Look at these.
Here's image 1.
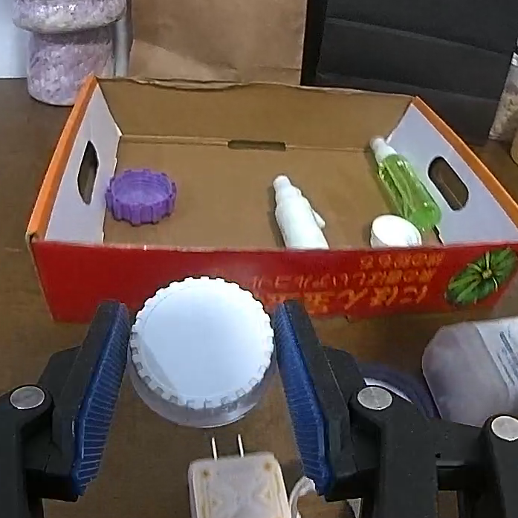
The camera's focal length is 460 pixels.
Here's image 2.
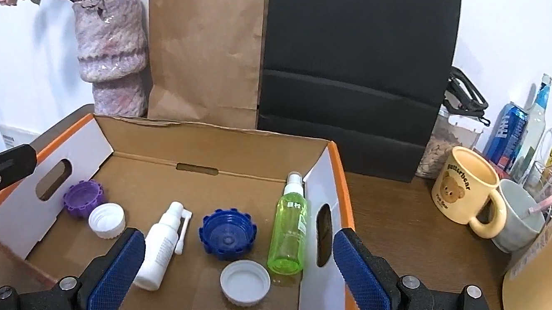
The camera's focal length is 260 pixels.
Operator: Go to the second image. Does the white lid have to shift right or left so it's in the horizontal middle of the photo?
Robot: right
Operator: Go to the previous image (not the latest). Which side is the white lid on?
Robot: right
